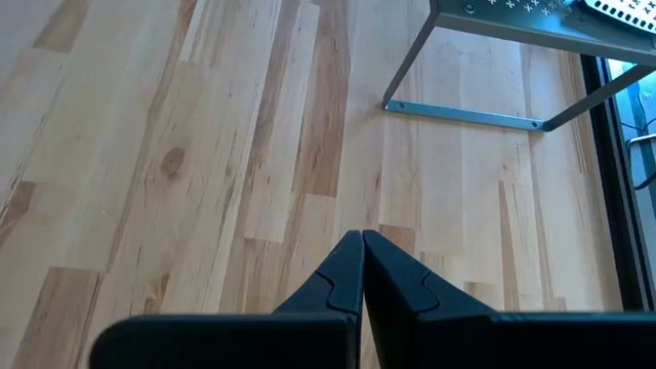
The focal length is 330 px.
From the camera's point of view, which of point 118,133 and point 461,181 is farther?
point 461,181

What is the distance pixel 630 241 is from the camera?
0.365 metres

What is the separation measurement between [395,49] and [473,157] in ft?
0.511

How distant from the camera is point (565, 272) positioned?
35.0 cm

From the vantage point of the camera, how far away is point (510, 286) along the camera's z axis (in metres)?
0.332

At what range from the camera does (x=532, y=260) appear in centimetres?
34.6

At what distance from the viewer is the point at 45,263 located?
0.847 ft

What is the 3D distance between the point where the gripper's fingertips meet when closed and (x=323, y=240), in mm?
203

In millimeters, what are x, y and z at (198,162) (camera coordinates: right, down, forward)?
(-126, -21, 307)

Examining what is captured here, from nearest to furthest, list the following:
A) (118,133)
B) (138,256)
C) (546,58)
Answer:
(138,256) → (118,133) → (546,58)

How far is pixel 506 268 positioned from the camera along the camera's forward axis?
1.108 feet

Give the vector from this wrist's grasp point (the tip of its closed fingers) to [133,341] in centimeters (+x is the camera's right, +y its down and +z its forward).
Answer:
(-3.1, -0.2, -7.5)

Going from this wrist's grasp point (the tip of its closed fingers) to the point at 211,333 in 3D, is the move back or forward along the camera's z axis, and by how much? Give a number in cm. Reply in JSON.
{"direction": "back", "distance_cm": 7.5}

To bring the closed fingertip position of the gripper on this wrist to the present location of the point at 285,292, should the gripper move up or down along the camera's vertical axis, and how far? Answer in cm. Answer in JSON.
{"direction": "down", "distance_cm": 7.5}

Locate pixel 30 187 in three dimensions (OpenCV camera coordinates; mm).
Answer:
(-252, 2, 272)

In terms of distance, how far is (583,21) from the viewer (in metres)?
0.266

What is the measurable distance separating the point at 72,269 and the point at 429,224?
31.4cm

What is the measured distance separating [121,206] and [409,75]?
324 millimetres

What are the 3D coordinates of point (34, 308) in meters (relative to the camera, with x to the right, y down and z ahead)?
(-0.227, 0.093, 0.248)

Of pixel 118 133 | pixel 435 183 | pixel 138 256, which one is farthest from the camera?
pixel 435 183

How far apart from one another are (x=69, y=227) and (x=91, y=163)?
56mm

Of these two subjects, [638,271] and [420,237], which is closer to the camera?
[420,237]

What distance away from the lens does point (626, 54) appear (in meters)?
0.271

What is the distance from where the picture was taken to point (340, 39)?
0.382m

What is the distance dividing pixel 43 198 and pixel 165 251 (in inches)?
4.25

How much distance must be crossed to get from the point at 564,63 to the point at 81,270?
59.1 cm

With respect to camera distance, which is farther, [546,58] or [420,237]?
[546,58]
